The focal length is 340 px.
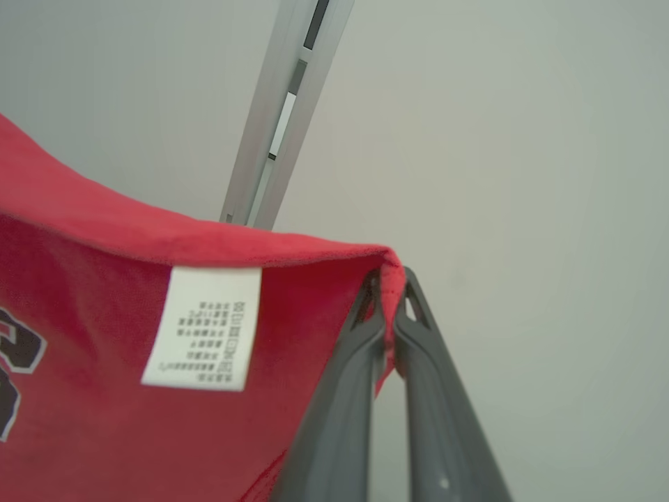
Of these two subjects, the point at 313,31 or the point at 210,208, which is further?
the point at 210,208

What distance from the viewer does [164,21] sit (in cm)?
48.4

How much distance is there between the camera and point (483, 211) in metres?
0.453

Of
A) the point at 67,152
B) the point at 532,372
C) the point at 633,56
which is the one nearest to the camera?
the point at 633,56

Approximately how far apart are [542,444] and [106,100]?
878 mm

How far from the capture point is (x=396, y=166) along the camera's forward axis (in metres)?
0.465

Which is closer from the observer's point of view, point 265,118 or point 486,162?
point 486,162

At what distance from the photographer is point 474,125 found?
426mm

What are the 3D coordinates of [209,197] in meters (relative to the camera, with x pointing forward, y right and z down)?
(0.548, -0.188, -0.081)

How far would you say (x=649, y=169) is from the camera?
38.8 centimetres

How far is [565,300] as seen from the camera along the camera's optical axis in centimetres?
46.0

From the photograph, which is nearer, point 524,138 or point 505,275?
point 524,138

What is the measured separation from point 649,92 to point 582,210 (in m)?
0.159

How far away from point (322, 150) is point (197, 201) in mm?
214

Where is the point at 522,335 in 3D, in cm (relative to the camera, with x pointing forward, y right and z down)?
(48.8, 28.3, 12.8)

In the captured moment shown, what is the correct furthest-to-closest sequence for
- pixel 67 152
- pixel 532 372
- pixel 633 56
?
1. pixel 67 152
2. pixel 532 372
3. pixel 633 56

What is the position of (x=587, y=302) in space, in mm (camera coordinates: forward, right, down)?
(454, 365, 75)

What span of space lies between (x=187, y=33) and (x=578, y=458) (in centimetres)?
89.3

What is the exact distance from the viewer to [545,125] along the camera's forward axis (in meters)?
0.405

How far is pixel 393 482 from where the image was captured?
0.601 metres

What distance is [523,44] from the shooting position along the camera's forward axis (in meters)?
0.387

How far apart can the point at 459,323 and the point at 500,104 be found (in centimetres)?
31.2

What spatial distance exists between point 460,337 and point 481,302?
65mm
